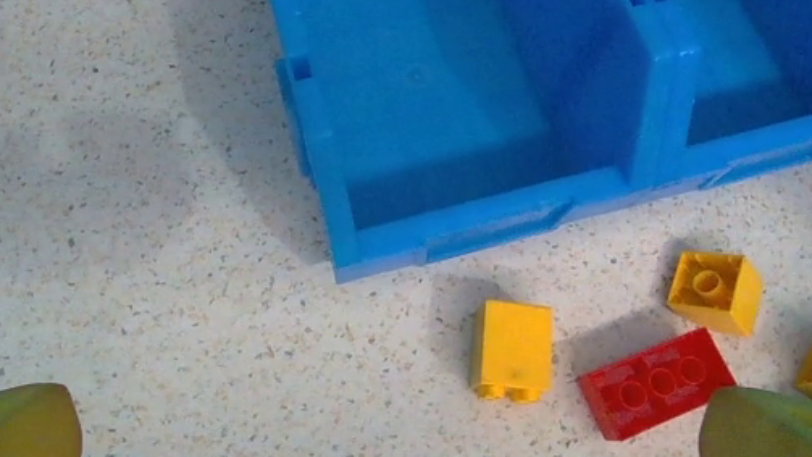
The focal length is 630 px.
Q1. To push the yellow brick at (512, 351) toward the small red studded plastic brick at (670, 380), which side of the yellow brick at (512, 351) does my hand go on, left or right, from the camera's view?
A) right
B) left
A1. B)

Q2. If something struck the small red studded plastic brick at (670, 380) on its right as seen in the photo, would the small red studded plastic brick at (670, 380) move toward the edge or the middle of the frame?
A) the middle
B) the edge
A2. A)

